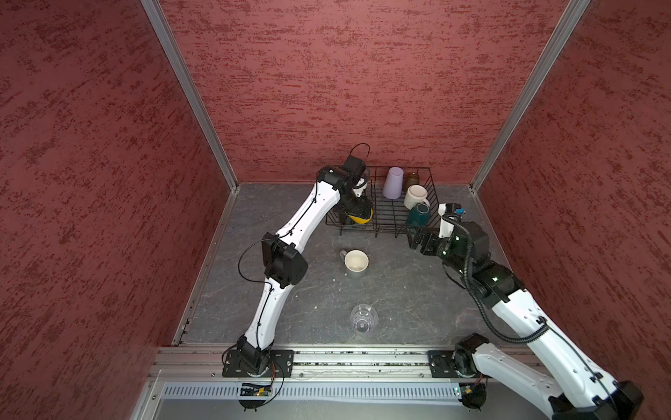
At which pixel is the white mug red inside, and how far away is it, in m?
(416, 194), 1.066 m
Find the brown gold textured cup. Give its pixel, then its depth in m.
(413, 178), 1.129 m
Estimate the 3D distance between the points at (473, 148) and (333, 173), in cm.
78.6
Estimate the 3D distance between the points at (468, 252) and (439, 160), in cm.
73.7
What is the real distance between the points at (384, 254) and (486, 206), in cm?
59.3
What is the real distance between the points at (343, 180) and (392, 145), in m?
0.553
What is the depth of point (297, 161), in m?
1.169
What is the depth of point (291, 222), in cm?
58.8
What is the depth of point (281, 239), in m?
0.566
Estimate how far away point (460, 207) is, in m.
0.643
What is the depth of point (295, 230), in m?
0.577
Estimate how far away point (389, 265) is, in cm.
97.0
